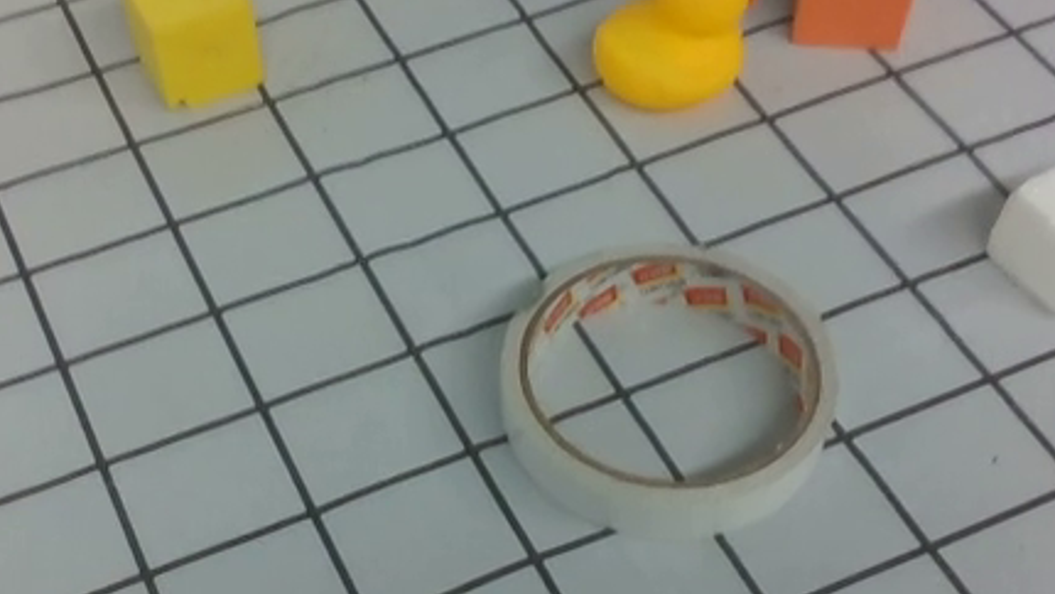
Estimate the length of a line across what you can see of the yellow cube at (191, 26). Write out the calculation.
Physical size ≈ 4.1 cm
Edge pixels: (135, 45), (251, 6)
Size in the image = √((251 - 135)² + (45 - 6)²) = 122 px
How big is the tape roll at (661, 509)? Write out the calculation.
Physical size ≈ 9.0 cm
Edge pixels: (501, 393), (835, 393)
Size in the image = 835 - 501 = 334 px
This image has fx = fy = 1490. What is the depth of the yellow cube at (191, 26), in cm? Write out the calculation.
Distance from the camera = focal length × physical size / size in the image = 1490 × 4.1 / 122 = 50.1 cm
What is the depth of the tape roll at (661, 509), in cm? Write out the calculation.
Distance from the camera = focal length × physical size / size in the image = 1490 × 9.0 / 334 = 40.1 cm
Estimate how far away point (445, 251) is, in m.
0.46
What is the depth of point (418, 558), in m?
0.40
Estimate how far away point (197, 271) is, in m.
0.46
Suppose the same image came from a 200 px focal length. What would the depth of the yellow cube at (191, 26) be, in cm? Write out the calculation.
Distance from the camera = focal length × physical size / size in the image = 200 × 4.1 / 122 = 6.7 cm
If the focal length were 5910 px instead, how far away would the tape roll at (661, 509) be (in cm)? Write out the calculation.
Distance from the camera = focal length × physical size / size in the image = 5910 × 9.0 / 334 = 159.3 cm
